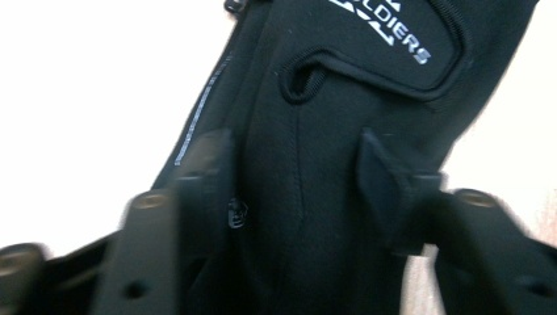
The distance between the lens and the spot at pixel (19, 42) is 12.2 cm.
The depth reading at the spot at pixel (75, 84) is 11.8 cm.
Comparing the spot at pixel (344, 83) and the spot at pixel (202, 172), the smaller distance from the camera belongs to the spot at pixel (202, 172).
